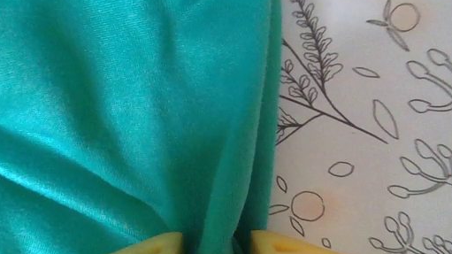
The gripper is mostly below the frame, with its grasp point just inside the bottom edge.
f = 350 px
**Along the approach axis only, how far from the fingertips to the teal t-shirt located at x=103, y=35, in m? Digits only.**
0.025

**Say whether the arm needs to shift left or right to align with the teal t-shirt.**
left

**How much do I need to move up or down, in my own frame, to center the gripper on the teal t-shirt, in m? Digits only. Use signs: + is down.**
-0.052

